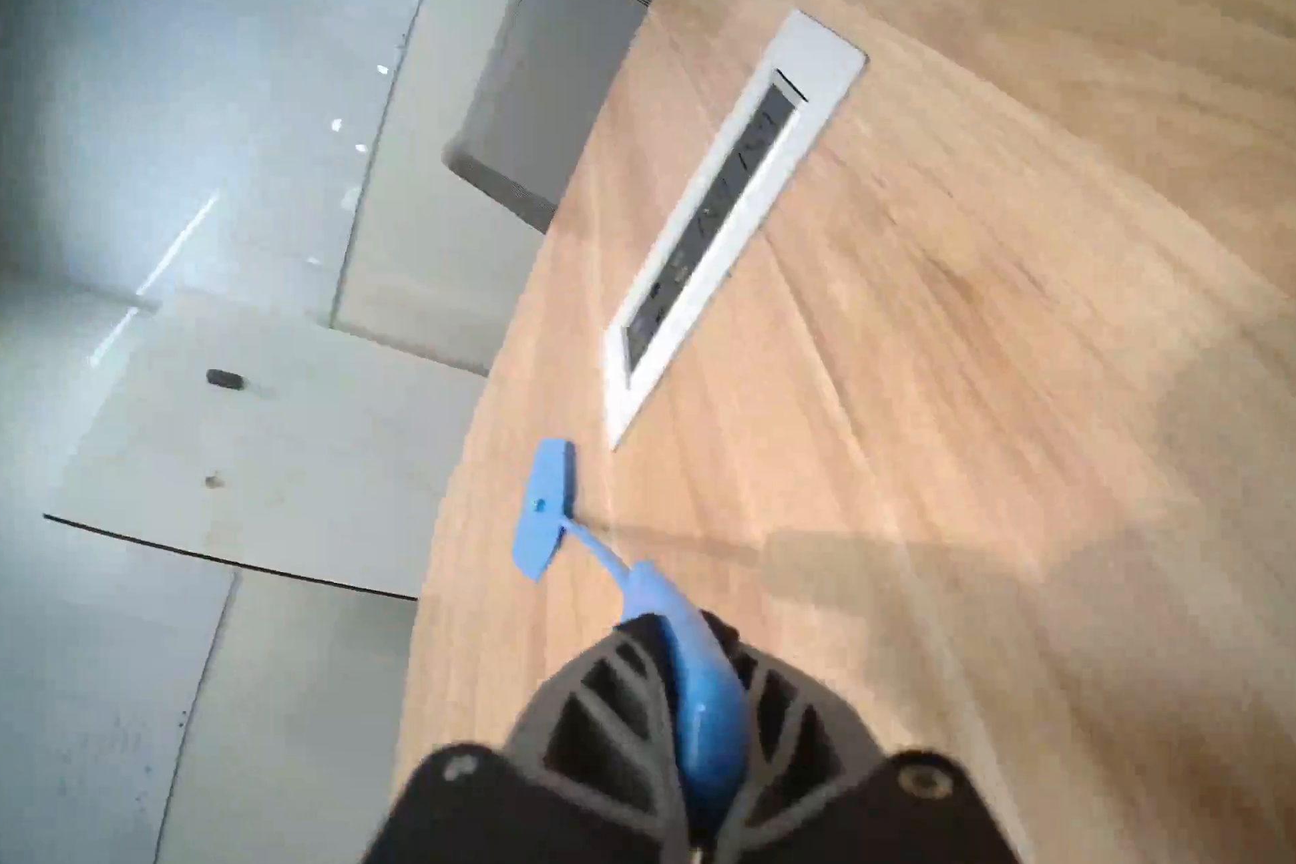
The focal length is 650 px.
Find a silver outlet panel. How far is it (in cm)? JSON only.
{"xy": [732, 212], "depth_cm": 33.3}
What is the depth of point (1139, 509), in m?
0.118
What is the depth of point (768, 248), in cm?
28.7
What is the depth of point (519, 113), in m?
0.992
